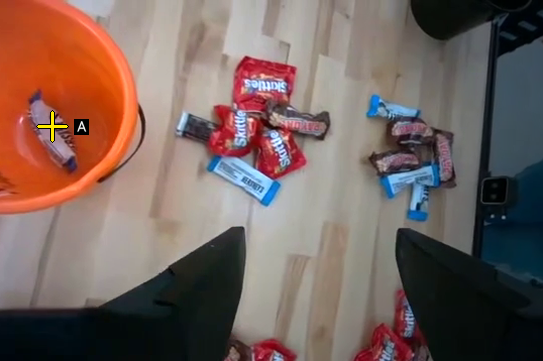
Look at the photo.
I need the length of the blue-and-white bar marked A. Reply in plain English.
Probably 0.078 metres.

